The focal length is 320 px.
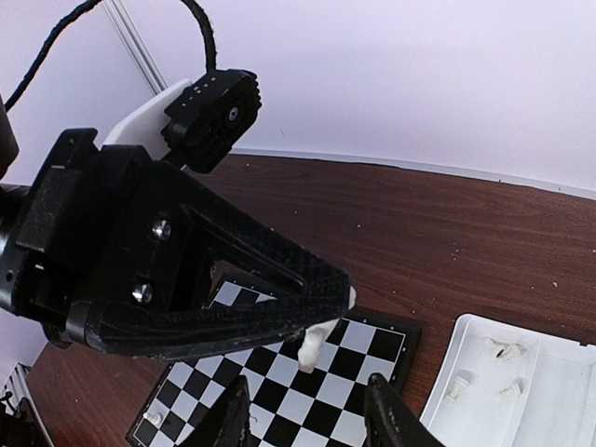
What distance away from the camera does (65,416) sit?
35.5cm

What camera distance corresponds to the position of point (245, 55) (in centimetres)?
52.1

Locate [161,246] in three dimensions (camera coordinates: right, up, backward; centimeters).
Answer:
(-4.2, -0.8, -8.7)

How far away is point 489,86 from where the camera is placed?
353mm

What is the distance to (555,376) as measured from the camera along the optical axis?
0.727ft

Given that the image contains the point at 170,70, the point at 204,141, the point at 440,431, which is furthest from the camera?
the point at 170,70

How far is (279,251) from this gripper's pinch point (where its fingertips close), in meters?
0.046

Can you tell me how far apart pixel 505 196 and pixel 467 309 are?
0.193 meters

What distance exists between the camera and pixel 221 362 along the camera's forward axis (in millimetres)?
347

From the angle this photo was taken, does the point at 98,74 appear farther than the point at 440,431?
Yes

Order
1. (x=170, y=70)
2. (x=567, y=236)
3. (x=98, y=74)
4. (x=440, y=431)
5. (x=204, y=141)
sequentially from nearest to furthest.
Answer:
(x=204, y=141), (x=440, y=431), (x=567, y=236), (x=98, y=74), (x=170, y=70)

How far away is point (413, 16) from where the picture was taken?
1.107ft

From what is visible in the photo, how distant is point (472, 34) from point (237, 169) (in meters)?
0.506

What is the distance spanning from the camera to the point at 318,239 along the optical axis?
0.454 meters

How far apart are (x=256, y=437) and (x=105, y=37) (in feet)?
2.633

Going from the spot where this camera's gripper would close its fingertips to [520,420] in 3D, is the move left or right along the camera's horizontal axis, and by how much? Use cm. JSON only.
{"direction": "right", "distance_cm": 19.0}

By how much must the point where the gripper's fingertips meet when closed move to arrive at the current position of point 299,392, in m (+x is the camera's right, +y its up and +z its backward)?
(-0.005, -0.125, -0.205)

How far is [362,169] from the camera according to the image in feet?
1.740

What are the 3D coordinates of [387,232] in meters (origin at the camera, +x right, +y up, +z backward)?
(0.117, -0.016, -0.424)

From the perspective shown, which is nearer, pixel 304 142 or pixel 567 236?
pixel 567 236

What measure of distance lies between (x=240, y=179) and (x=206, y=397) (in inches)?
16.56

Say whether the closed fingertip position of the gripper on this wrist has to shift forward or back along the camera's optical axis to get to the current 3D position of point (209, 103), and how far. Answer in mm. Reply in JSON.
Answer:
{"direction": "forward", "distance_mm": 37}

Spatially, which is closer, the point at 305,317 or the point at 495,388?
the point at 305,317

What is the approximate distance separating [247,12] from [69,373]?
70.6 centimetres

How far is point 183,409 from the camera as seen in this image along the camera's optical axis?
1.032 feet

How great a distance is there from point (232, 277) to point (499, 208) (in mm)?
391

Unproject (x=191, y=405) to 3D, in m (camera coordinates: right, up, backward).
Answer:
(-0.132, -0.219, -0.316)
